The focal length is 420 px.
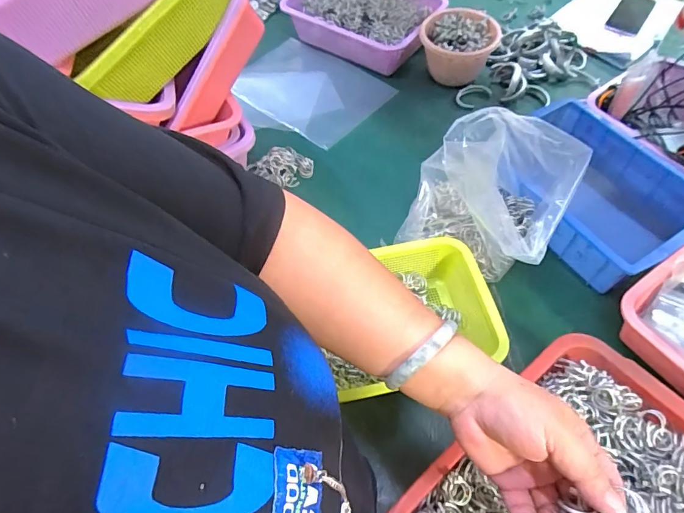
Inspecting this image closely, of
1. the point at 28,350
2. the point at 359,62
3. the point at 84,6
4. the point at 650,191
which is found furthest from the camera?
the point at 359,62

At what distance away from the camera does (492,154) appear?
1.408 ft

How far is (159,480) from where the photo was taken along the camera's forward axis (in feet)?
0.451

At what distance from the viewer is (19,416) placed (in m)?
0.121

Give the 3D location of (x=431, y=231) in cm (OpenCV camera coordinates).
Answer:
(12.8, -3.3, 60.6)

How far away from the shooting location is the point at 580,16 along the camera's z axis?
998mm

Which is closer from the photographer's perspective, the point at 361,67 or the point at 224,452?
the point at 224,452

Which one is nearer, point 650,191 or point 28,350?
point 28,350

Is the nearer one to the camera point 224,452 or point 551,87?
point 224,452

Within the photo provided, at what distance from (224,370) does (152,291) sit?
4.0cm

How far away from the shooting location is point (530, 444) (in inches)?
9.63

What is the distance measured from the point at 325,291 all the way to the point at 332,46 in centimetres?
79.1

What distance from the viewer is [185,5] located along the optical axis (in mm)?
562

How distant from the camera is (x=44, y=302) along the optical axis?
0.441 ft

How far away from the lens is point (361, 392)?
1.516 feet

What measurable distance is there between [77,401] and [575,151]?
0.554m

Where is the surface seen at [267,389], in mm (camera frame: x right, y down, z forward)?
(-31, 56, 174)

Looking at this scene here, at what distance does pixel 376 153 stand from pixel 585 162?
0.374 metres

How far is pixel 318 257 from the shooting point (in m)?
0.297

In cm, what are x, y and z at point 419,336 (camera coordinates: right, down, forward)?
(5.4, 5.6, 28.5)

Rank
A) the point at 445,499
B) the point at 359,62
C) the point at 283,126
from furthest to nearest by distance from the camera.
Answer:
the point at 359,62 > the point at 283,126 > the point at 445,499

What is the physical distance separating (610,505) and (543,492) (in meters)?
0.054

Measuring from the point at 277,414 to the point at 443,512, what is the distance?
299 millimetres
